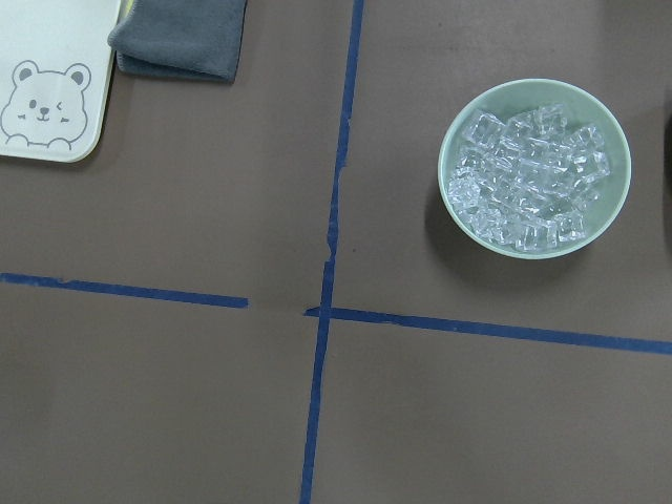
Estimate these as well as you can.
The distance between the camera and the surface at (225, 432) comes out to 44 cm.
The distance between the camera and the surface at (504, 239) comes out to 38 cm.
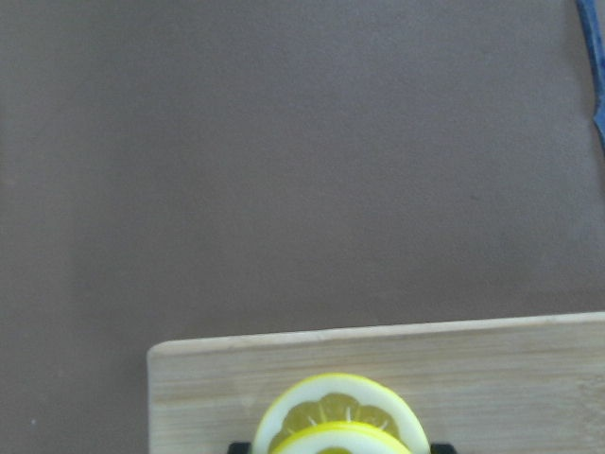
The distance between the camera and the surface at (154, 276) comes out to 18 cm.
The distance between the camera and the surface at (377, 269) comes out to 18 cm.
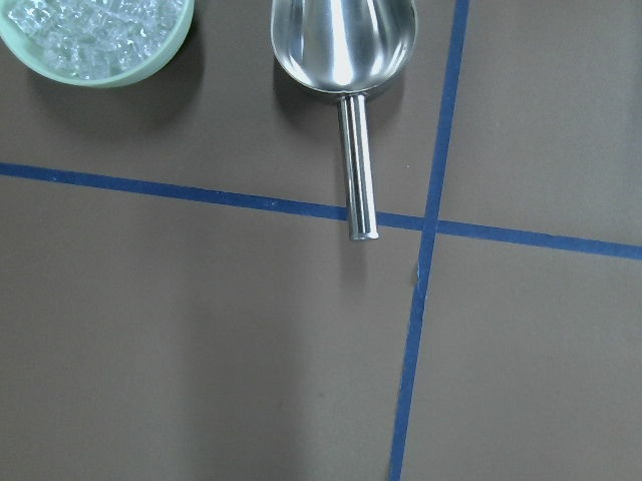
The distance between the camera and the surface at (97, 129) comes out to 35 cm.
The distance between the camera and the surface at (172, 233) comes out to 35 cm.
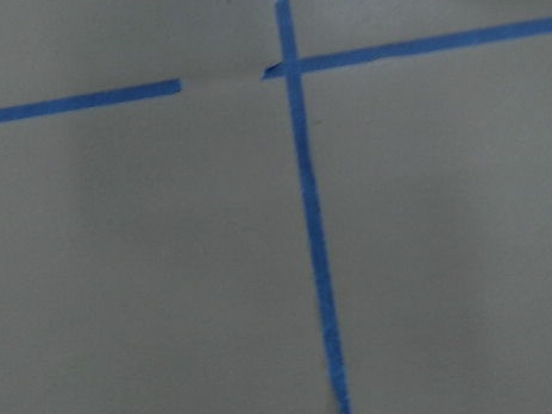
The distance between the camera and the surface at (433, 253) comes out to 33 cm.
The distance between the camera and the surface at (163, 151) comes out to 35 cm.
